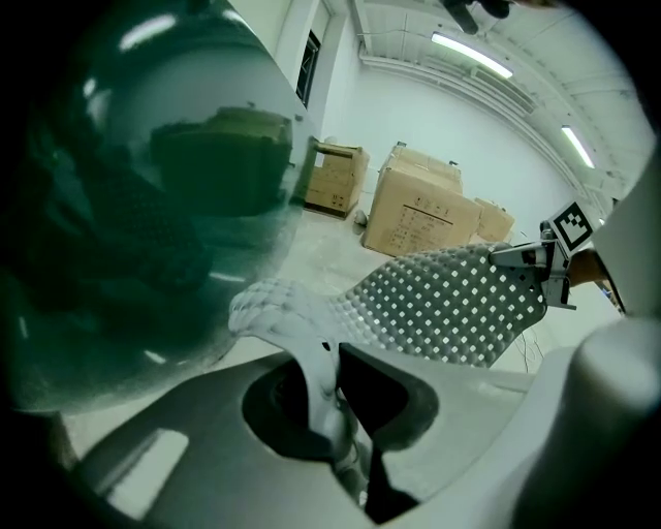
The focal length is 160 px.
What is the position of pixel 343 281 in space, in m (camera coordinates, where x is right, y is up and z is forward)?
(0.055, -0.059, 0.636)

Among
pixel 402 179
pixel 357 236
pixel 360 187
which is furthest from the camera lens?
pixel 360 187

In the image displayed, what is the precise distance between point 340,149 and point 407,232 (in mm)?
705

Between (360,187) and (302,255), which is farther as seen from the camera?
(360,187)

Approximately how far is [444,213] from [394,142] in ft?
8.657

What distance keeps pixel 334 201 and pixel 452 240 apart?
83.0cm

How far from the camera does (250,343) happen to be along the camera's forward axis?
36.8cm

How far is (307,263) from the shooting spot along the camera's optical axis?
0.683m

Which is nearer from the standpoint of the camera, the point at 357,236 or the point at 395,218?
the point at 395,218

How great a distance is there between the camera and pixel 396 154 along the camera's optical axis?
2.825ft

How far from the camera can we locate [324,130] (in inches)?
61.20

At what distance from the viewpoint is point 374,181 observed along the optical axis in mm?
2347

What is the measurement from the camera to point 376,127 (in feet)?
7.144

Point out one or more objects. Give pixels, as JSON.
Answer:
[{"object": "tub wall", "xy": [146, 207]}]

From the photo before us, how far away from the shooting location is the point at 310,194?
3.765ft

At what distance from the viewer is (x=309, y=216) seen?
3.720 ft

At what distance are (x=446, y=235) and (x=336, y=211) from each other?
77.5cm

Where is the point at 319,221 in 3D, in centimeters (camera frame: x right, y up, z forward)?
(-7.4, 32.5, 108.2)
